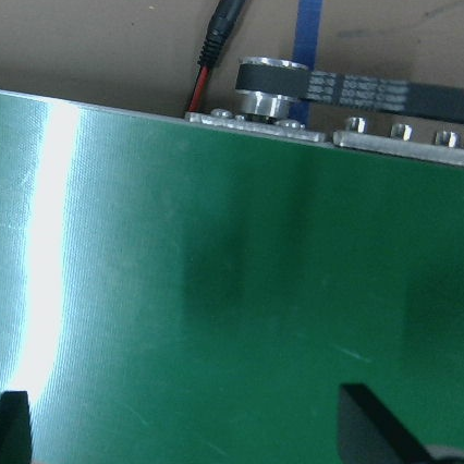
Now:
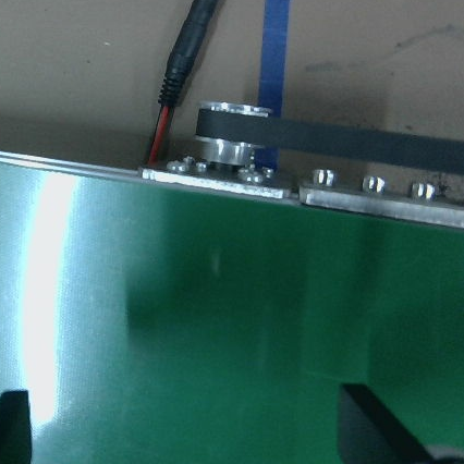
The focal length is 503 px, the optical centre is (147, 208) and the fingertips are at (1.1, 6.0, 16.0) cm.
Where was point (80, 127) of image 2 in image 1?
[121, 86]
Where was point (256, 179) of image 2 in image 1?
[293, 125]
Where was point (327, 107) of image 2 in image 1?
[356, 70]
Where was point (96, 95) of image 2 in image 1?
[138, 56]
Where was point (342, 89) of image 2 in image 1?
[371, 54]
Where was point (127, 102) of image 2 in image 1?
[168, 64]
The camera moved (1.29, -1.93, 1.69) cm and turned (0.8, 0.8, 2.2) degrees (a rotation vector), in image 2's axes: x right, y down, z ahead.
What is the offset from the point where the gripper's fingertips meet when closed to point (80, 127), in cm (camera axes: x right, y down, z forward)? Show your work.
Same point in image 1: (121, 86)
Lens distortion: small
With the camera's turn undone = (121, 86) rotated by (-0.8, -0.8, -2.2) degrees = (110, 95)
Parallax in y = 95 − 127 = -32 px
Pixels from centre = 95 − 208 = -113 px
Depth = (focal length × move down − pixels from centre × move ahead) ÷ parallax = (503 × (-1.93) − (-113) × 1.69) ÷ (-32) = (-970.79 − (-190.97)) ÷ (-32) = -779.82 ÷ (-32) = 24.4 cm
Right of the camera = (x − centre x) × depth ÷ focal length = (80 − 147) × 24.4 ÷ 503 = -3.3 cm
Down from the camera = (y − centre y) × depth ÷ focal length = (127 − 208) × 24.4 ÷ 503 = -3.9 cm
Offset = (right, down, depth) − fingertips = (-3.3, -3.9, 24.4) − (1.1, 6.0, 16.0) = (-4.4, -9.9, 8.4) cm
If I closed now, would that point be between the fingertips? no
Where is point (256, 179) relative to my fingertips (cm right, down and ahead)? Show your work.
Same point in image 1: (293, 125)
Lens distortion: small
With the camera's turn undone = (293, 125) rotated by (-0.8, -0.8, -2.2) degrees = (282, 127)
Parallax in y = 127 − 179 = -52 px
Pixels from centre = 127 − 208 = -81 px
Depth = (focal length × move down − pixels from centre × move ahead) ÷ parallax = (503 × (-1.93) − (-81) × 1.69) ÷ (-52) = (-970.79 − (-136.89)) ÷ (-52) = -833.9 ÷ (-52) = 16.0 cm
Right of the camera = (x − centre x) × depth ÷ focal length = (256 − 147) × 16.0 ÷ 503 = 3.5 cm
Down from the camera = (y − centre y) × depth ÷ focal length = (179 − 208) × 16.0 ÷ 503 = -0.9 cm
Offset = (right, down, depth) − fingertips = (3.5, -0.9, 16.0) − (1.1, 6.0, 16.0) = (2.4, -6.9, 0.0) cm
If I closed now, would that point be between the fingertips? no
